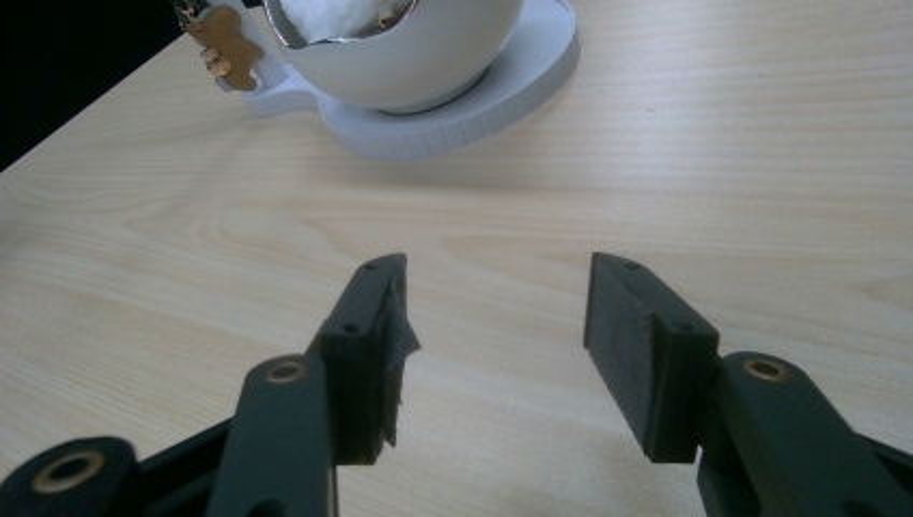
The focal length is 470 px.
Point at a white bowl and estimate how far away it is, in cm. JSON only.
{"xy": [397, 70], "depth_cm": 21.1}
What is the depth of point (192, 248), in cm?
26.6
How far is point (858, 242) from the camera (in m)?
0.145
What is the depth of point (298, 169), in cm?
28.7
